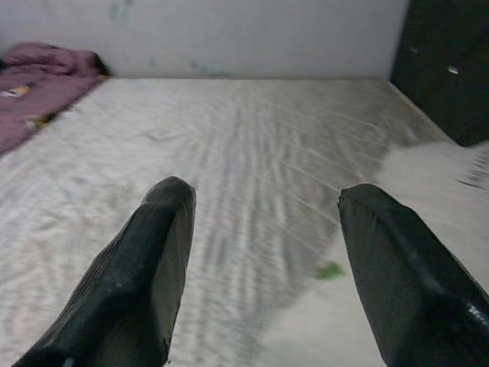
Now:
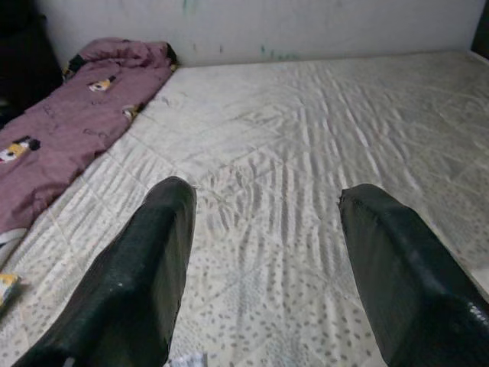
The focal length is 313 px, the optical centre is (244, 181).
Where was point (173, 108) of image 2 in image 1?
[84, 121]
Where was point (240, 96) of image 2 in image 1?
[155, 112]
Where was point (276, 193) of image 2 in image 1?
hidden
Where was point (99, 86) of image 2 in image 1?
[14, 92]
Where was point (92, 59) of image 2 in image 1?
[15, 63]
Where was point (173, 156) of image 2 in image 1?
[60, 172]
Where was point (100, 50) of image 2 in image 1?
[24, 54]
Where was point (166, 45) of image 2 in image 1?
[93, 55]
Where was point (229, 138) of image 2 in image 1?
[124, 155]
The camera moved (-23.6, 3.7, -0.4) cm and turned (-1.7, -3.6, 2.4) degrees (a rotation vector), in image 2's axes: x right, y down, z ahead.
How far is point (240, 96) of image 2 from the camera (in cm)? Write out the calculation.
Same point in image 1: (155, 112)
Lens distortion: small
Corrected for the turn = (155, 112) rotated by (1.7, 3.6, -2.4) degrees = (172, 107)
Disparity in x = 172 - 240 = -68 px
Pixels from centre = 172 - 244 = -72 px
Depth = (focal length * move right - pixels from centre * move ahead) / disparity = (313 * (-23.6) - (-72) * (-0.4)) / (-68) = (-7386.8 - 28.8) / (-68) = -7415.6 / (-68) = 109.1 cm
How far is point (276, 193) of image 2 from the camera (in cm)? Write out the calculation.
Same point in image 1: hidden, so can't triangulate
Estimated depth ≈ 66.9 cm
